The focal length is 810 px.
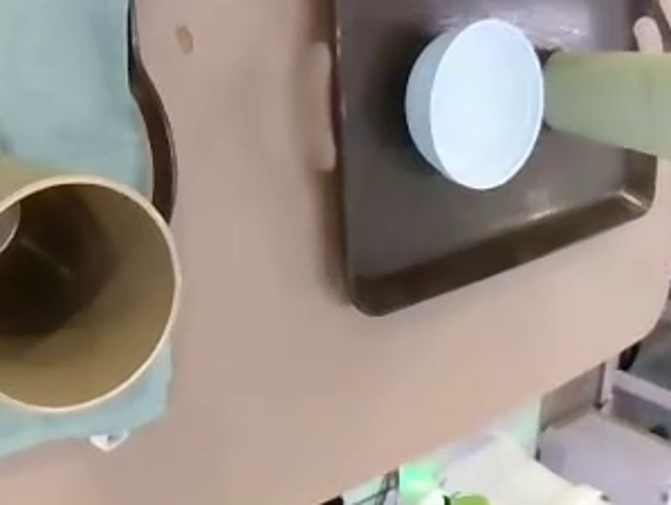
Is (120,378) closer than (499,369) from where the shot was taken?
Yes

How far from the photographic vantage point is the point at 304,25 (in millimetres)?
510

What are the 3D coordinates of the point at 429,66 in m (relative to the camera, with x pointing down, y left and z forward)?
(-0.120, -0.064, 0.521)

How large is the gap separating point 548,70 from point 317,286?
0.248m

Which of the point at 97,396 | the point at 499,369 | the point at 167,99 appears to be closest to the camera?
the point at 97,396

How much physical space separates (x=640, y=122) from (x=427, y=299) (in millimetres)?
199

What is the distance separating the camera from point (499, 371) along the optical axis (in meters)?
0.729

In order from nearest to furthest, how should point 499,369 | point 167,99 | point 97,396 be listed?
point 97,396 < point 167,99 < point 499,369

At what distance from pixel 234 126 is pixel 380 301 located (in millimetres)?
164

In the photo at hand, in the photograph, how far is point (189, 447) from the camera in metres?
0.540

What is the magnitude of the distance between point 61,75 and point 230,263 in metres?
0.172

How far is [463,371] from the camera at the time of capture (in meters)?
0.706

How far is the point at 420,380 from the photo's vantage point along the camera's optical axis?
673 mm

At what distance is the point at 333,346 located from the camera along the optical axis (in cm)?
60.1

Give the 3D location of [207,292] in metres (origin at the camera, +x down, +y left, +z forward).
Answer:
(0.026, 0.080, 0.510)

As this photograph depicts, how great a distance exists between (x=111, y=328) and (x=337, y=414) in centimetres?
33.7

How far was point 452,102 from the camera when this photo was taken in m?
0.525

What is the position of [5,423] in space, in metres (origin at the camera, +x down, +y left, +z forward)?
(0.098, 0.184, 0.426)

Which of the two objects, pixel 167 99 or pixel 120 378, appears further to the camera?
pixel 167 99

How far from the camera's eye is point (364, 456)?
25.57 inches

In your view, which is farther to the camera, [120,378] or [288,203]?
[288,203]

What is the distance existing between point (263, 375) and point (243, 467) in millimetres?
72

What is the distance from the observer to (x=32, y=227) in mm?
370
